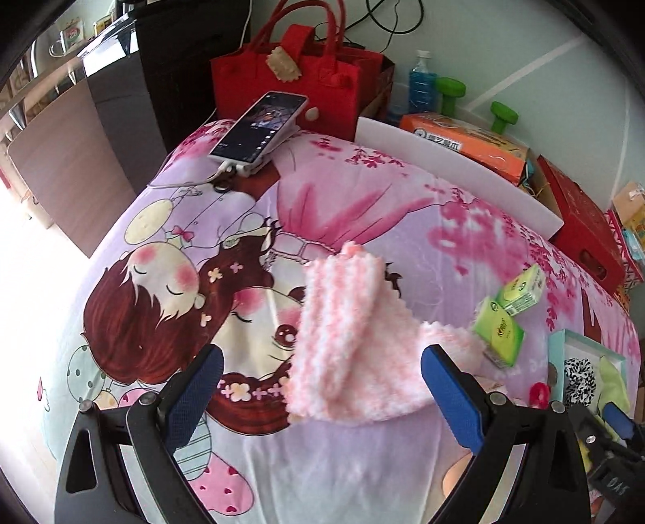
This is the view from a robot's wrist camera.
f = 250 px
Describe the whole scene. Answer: A surface covered with a pink and purple cartoon-print cloth has a fuzzy pink and white cloth lying in the middle, with a phone and small green packets nearby. Along the back are a red handbag, a blue bottle, green dumbbell-like objects and several boxes. Dark gripper jaws with blue pads reach in from the bottom.
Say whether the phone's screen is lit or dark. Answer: The phone's screen is lit.
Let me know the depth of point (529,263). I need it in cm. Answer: 26.6 centimetres
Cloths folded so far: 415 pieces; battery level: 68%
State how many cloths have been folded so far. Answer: So far, 415 pieces have been folded.
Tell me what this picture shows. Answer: The picture shows two robot grippers in front of a fuzzy pink and white cloth on a cartoon-print cover, with a red handbag, a phone and various boxes around it.
